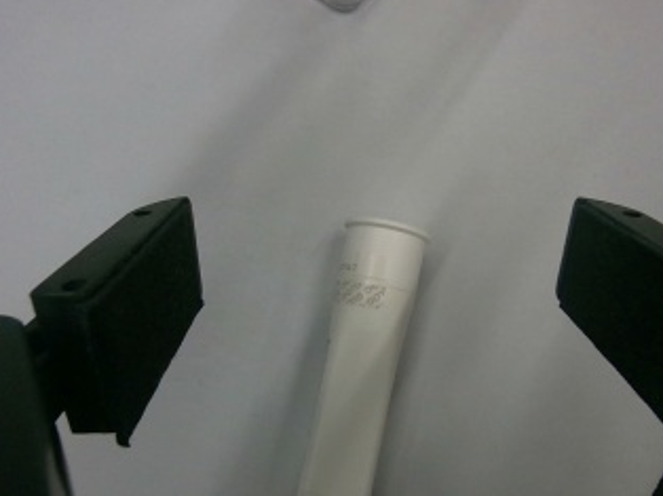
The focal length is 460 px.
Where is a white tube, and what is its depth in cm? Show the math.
Position in the image: (381, 264)
Edges: (327, 355), (396, 367)
Size in pixels = sqrt((396 - 327)**2 + (367 - 355)**2) = 70 px
Actual size ~ 2.0 cm
Distance = focal length * actual size / size in pixels = 460 * 2.0 / 70 = 13.1 cm
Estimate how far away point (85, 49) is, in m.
0.170
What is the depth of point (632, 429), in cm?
14.5
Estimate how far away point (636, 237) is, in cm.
7.9
